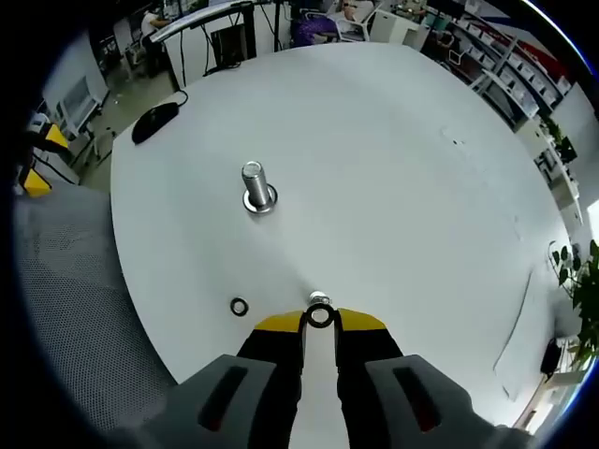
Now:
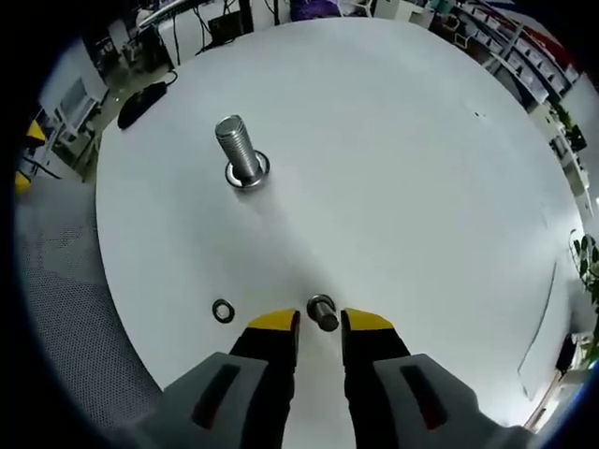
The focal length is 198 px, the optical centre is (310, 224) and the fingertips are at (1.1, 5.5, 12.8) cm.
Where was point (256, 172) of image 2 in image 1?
[267, 201]
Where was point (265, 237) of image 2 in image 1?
[274, 252]
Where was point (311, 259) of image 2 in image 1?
[311, 268]
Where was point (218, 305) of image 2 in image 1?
[235, 302]
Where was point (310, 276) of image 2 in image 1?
[312, 281]
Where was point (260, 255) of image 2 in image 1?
[270, 265]
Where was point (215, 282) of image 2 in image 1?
[232, 284]
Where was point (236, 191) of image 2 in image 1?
[249, 214]
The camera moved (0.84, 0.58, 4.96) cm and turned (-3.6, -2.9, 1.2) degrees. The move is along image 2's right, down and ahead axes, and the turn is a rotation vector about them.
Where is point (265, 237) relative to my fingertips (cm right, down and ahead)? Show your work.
In image 1: (274, 252)
Lens distortion: small
Corrected for the turn = (274, 252) rotated by (3.6, 2.9, -1.2) degrees = (285, 240)
Disparity in x = 285 − 265 = 20 px
Pixels from centre = 285 − 310 = -25 px
Depth = (focal length × move right − pixels from centre × move ahead) ÷ disparity = (198 × 0.84 − (-25) × 4.96) ÷ 20 = (166.32 − (-124)) ÷ 20 = 290.32 ÷ 20 = 14.5 cm
Right of the camera = (x − centre x) × depth ÷ focal length = (265 − 310) × 14.5 ÷ 198 = -3.3 cm
Down from the camera = (y − centre y) × depth ÷ focal length = (237 − 224) × 14.5 ÷ 198 = 1.0 cm
From the fingertips = (right, down, depth) − fingertips = (-3.3, 1.0, 14.5) − (1.1, 5.5, 12.8) = (-4.4, -4.5, 1.7) cm
Is that point where the fingertips would close? no
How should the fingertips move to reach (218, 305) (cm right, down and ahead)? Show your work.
In image 1: (235, 302)
Lens distortion: too large to triangulate
Estimated depth ≈ 13.4 cm
Right of the camera ≈ -7.2 cm
Down from the camera ≈ 6.3 cm
From the fingertips = (right, down, depth) − fingertips = (-7.2, 6.3, 13.4) − (1.1, 5.5, 12.8) = (-8.3, 0.8, 0.6) cm
Is that point where the fingertips would close? no
